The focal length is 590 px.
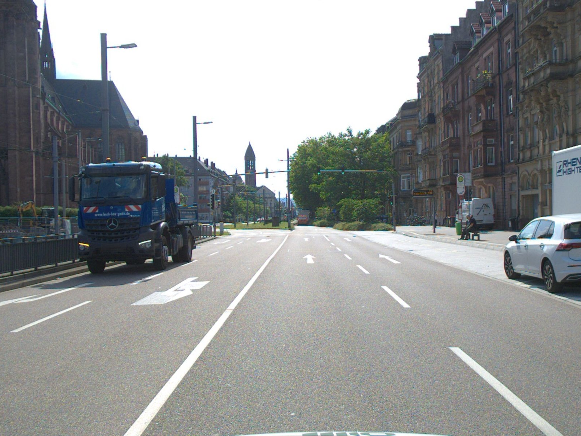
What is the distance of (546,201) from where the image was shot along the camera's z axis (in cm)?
1889

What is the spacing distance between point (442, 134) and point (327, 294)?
192 feet

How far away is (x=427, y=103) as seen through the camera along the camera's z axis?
72338 mm

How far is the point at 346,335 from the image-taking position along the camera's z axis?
7667 mm

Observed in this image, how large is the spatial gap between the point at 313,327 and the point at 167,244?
1230 cm

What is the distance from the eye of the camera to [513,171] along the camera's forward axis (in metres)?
44.5

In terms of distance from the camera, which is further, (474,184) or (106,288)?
(474,184)

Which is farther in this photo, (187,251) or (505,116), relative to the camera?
(505,116)

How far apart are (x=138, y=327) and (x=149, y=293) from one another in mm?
4242

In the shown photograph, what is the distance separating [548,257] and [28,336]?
31.6ft

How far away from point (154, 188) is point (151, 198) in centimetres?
119

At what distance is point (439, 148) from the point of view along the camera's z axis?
6239 cm

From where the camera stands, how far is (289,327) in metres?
8.29

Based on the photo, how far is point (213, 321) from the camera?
29.0 feet

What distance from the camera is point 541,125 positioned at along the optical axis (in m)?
38.4

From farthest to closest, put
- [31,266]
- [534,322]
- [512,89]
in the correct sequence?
[512,89]
[31,266]
[534,322]

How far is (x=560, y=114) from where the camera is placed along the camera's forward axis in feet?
117

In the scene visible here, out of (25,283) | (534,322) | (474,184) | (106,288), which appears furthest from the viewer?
(474,184)

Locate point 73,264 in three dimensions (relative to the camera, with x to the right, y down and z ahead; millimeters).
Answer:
(-7387, 1511, 20315)

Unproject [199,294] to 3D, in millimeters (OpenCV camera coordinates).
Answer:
(-1877, 1505, 12253)

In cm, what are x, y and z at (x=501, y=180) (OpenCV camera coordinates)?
(1722, -295, 4715)

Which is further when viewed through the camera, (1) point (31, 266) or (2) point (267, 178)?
(2) point (267, 178)

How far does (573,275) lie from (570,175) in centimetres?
622
